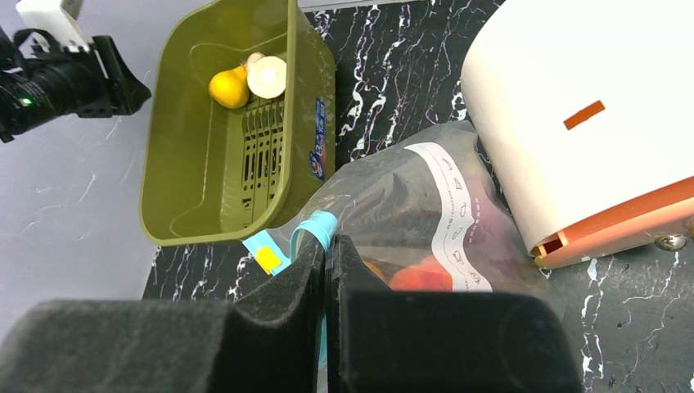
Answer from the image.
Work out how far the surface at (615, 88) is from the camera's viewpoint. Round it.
20 cm

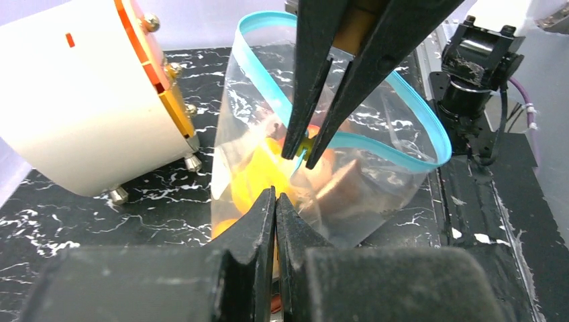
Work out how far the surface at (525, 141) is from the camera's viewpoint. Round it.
42 cm

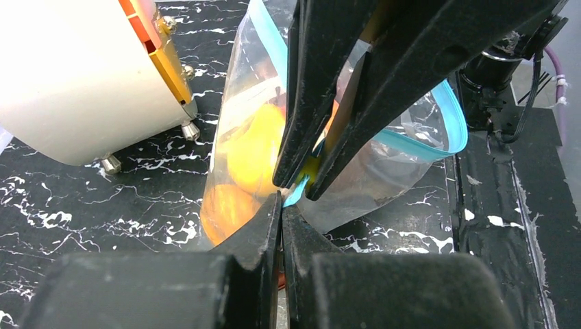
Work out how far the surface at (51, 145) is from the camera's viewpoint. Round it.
33 cm

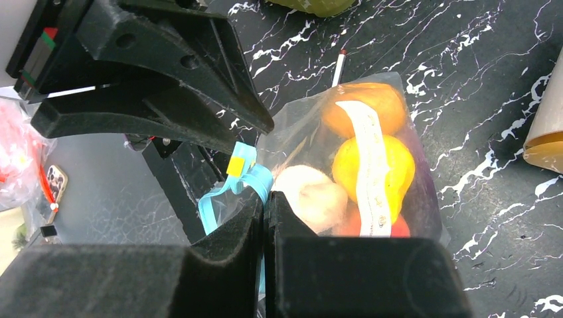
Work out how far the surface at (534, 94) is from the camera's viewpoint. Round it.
32 cm

